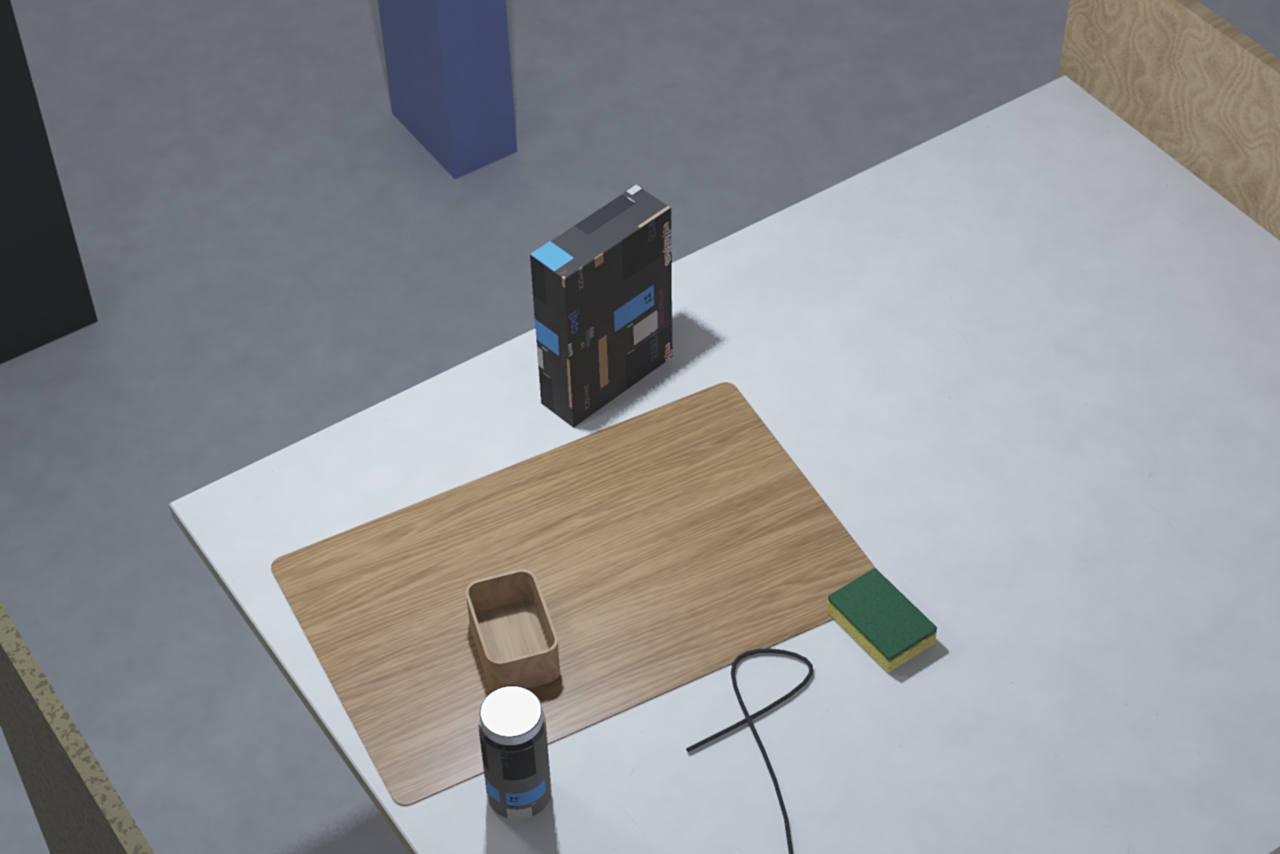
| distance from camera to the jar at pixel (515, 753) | 7.0 ft. |
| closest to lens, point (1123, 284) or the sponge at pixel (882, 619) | The sponge at pixel (882, 619). |
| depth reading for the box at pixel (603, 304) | 8.2 ft. |
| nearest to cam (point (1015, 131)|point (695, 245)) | Point (1015, 131). |
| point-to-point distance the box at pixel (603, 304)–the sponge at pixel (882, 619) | 1.5 ft. |
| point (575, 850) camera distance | 7.2 ft. |
